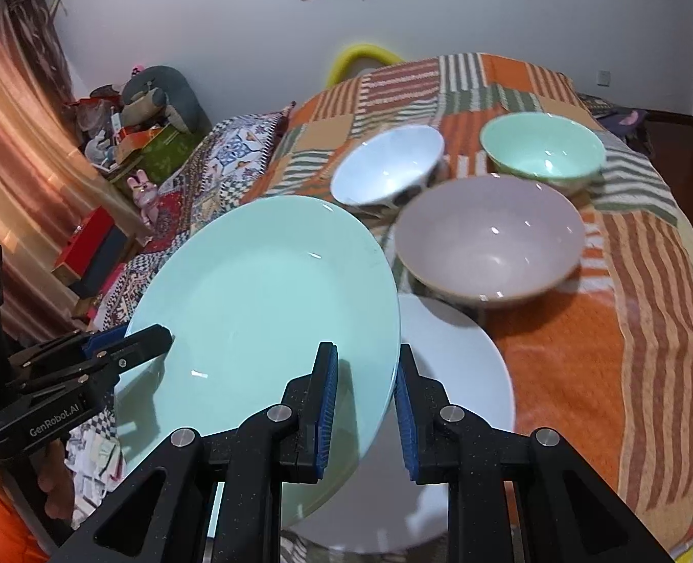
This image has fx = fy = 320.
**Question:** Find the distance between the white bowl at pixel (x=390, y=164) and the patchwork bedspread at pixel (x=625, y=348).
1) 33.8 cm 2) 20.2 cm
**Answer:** 1

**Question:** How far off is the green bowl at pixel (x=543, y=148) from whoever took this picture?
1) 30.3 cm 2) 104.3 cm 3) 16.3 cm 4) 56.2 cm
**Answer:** 1

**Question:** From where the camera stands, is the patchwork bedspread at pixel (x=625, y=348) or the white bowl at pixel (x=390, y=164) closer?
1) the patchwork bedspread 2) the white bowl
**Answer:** 1

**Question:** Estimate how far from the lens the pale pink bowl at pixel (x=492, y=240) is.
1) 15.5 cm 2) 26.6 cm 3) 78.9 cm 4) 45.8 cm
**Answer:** 2

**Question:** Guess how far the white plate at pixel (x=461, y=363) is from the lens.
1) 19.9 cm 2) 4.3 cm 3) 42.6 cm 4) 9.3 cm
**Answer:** 1

